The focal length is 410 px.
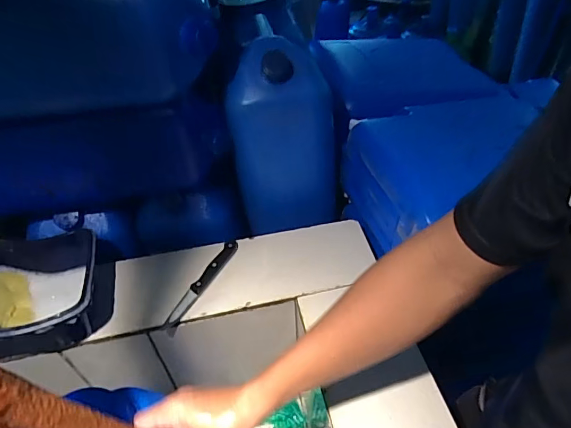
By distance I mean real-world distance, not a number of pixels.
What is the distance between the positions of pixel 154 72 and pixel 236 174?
23.8cm

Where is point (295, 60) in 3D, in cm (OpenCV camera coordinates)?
(1.5, -22.6, 60.5)

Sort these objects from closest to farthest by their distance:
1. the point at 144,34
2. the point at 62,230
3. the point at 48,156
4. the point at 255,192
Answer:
the point at 144,34 < the point at 48,156 < the point at 62,230 < the point at 255,192

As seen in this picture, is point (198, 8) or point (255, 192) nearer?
point (198, 8)

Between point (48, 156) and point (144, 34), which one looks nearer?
point (144, 34)

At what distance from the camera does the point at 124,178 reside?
2.115 feet

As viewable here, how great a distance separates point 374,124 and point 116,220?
0.47 metres

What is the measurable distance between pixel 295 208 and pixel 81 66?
18.10 inches

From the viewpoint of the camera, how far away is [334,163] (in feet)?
2.64

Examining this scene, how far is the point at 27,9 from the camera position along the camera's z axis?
457mm

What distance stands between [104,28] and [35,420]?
408 mm

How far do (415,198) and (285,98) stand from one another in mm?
247

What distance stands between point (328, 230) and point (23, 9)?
504mm

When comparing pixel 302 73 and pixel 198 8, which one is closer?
pixel 198 8

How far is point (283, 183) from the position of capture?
78.8cm

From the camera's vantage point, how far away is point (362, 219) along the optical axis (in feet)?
2.46

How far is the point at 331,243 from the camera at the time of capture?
0.69 metres

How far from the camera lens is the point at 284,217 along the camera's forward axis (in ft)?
2.76

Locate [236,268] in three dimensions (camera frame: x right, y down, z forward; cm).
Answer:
(-7.5, 8.5, 64.6)

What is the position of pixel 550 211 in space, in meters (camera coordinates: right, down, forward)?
(0.189, -0.002, 0.286)

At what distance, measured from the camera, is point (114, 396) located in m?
0.47

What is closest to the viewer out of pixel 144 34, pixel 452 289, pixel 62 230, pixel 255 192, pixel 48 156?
pixel 452 289

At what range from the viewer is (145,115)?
566 millimetres
